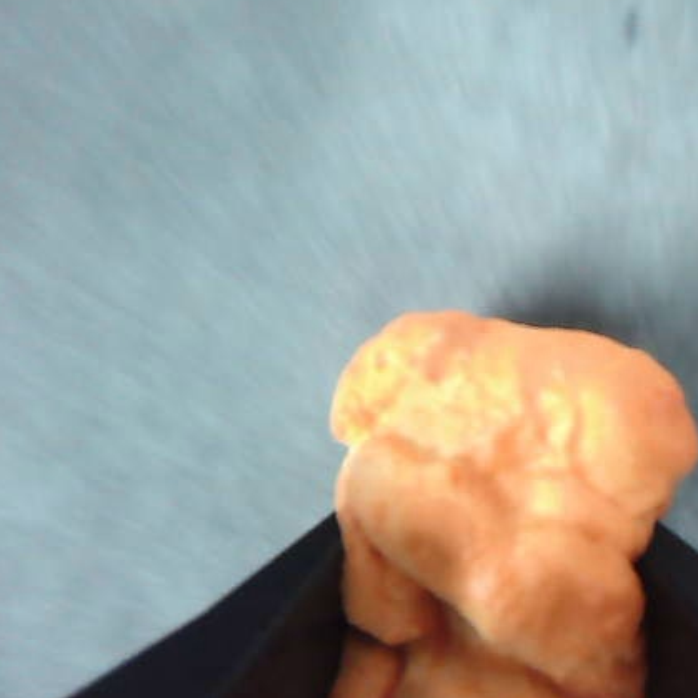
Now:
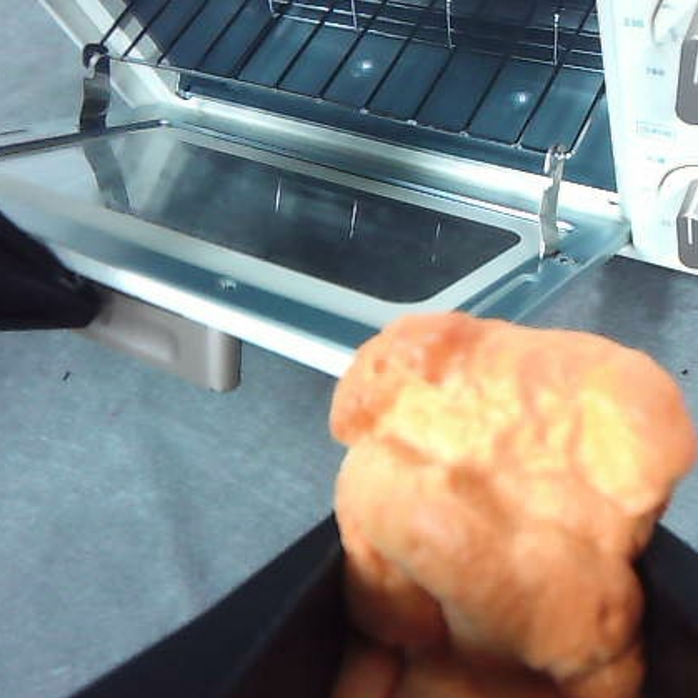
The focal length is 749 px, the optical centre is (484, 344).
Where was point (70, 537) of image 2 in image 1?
out of view
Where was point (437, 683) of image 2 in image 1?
moved
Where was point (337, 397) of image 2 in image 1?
moved
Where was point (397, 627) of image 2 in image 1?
moved
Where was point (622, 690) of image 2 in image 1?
moved
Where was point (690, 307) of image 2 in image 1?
out of view
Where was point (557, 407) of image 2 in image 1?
moved
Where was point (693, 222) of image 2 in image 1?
out of view
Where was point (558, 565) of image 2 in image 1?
moved
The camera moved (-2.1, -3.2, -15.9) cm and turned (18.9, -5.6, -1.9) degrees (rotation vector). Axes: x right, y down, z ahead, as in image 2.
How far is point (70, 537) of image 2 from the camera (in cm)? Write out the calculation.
Match in image 1: out of view, so can't triangulate
Depth by eye ≈ 35.8 cm
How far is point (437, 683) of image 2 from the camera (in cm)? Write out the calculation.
Match in image 1: it moved, so can't triangulate
Depth by eye ≈ 9.6 cm
